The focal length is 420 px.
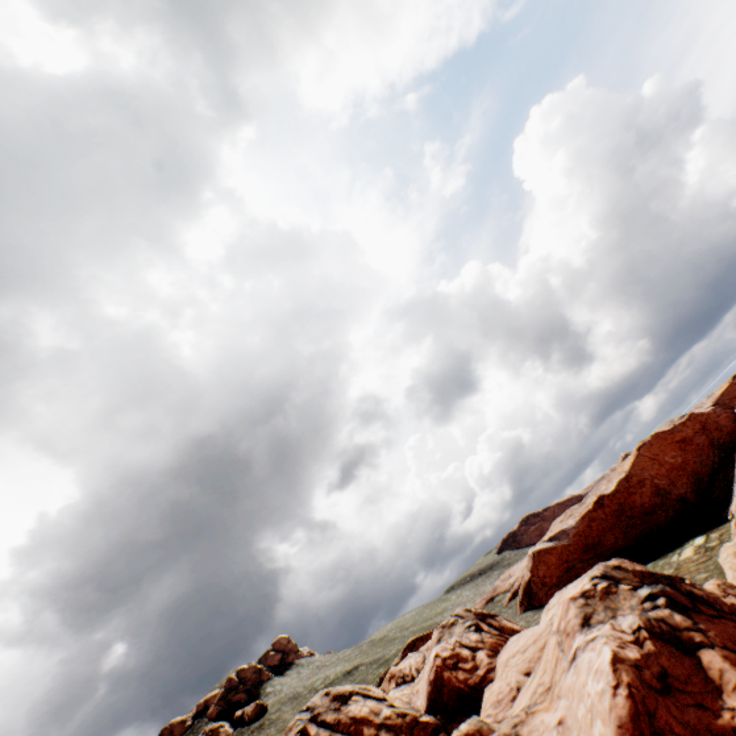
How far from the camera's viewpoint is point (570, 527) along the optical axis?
175ft

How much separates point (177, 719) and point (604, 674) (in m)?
88.9

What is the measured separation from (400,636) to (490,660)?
45938 millimetres

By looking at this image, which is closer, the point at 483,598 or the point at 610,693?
the point at 610,693

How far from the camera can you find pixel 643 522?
173ft

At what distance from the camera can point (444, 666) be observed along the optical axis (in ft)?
122

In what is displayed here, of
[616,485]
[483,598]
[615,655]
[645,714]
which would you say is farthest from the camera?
[483,598]

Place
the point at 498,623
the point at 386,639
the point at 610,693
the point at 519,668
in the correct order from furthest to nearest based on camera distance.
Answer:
the point at 386,639, the point at 498,623, the point at 519,668, the point at 610,693

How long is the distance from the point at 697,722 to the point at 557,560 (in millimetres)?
40479

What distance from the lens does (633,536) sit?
52770mm

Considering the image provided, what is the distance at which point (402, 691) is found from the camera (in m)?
42.8

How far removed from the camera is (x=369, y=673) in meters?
64.8

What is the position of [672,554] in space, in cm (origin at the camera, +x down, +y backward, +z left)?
(1896, -4229, -3105)

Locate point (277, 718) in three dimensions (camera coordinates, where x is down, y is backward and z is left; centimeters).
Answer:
(5235, -6500, 1331)

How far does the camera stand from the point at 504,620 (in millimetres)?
44523

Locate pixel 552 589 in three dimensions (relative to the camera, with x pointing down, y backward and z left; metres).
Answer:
(27.26, -52.02, -22.96)

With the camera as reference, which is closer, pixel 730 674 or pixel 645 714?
pixel 645 714

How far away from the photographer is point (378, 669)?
6454cm

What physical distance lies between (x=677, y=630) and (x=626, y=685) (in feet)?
17.1

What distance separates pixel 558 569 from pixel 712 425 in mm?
32078

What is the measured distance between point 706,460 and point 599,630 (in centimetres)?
4850

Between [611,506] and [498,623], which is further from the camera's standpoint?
[611,506]

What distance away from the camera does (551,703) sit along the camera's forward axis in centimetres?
2189
